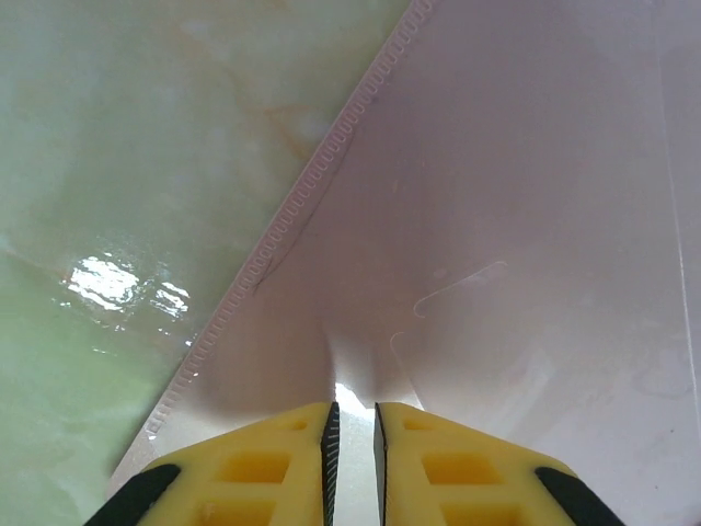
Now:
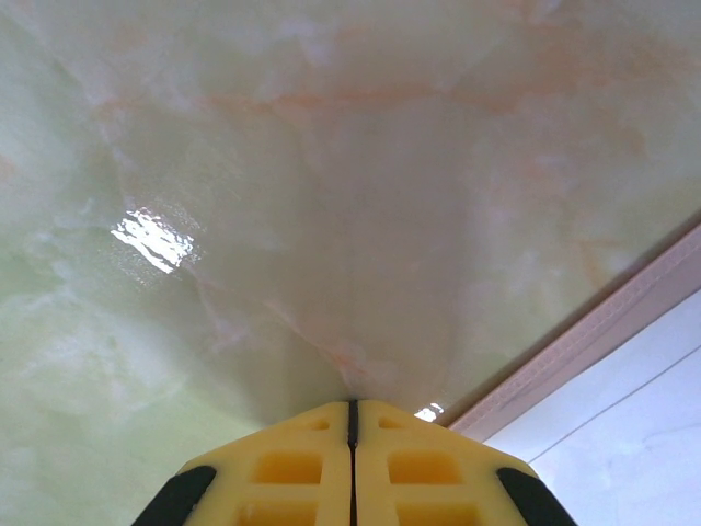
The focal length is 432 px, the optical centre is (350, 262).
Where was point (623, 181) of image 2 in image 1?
[279, 41]
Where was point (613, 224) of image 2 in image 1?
[288, 87]
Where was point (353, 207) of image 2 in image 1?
[20, 106]
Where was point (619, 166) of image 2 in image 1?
[268, 25]
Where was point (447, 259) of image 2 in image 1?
[137, 148]
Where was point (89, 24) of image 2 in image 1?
out of view
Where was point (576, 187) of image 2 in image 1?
[236, 54]
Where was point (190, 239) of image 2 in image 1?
out of view
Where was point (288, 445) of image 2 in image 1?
moved
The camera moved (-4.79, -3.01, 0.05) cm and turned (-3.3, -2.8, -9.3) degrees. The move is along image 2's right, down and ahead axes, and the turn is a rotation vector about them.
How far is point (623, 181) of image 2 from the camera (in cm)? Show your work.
In image 1: (279, 41)
Lens distortion: small
Corrected for the turn = (279, 41) rotated by (3.3, 2.8, 9.3) degrees = (338, 3)
Shift in x = 338 - 623 = -285 px
Pixels from centre = 338 - 350 = -12 px
Depth = (focal length × move right - pixels from centre × move ahead) / shift = (432 × (-4.79) - (-12) × 0.05) / (-285) = (-2069.28 - (-0.6)) / (-285) = -2068.68 / (-285) = 7.3 cm
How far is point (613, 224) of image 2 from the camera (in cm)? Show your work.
In image 1: (288, 87)
Lens distortion: small
Corrected for the turn = (288, 87) rotated by (3.3, 2.8, 9.3) degrees = (340, 52)
Shift in x = 340 - 613 = -273 px
Pixels from centre = 340 - 350 = -10 px
Depth = (focal length × move right - pixels from centre × move ahead) / shift = (432 × (-4.79) - (-10) × 0.05) / (-273) = (-2069.28 - (-0.5)) / (-273) = -2068.78 / (-273) = 7.6 cm
